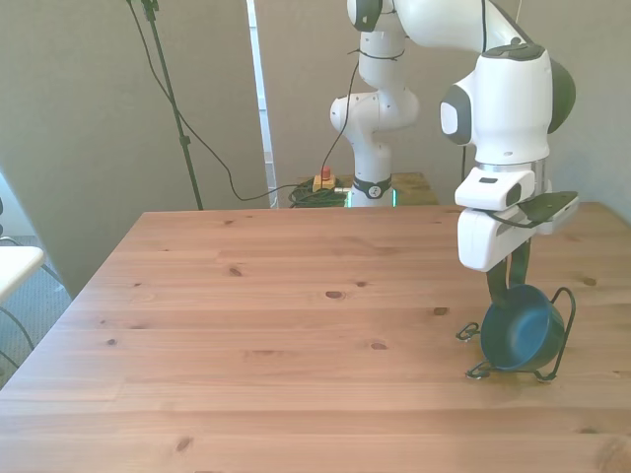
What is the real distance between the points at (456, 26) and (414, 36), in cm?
7.1
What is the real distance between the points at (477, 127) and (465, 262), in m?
0.171
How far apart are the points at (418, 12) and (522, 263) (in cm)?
42.9
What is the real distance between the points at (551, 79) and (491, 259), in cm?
21.8
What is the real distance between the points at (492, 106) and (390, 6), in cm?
41.1
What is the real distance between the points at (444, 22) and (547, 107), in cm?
26.9
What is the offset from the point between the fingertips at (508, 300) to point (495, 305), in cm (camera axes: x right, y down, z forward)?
-2.8, 0.6, -1.8
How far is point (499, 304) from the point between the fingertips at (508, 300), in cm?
3.5
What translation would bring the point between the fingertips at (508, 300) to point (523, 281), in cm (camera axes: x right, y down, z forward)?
2.1, -2.9, -0.3
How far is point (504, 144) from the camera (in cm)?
46.7
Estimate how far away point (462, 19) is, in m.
0.614
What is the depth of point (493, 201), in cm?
45.3
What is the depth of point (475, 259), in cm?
48.3
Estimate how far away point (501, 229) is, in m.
0.494
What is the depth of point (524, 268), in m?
0.573
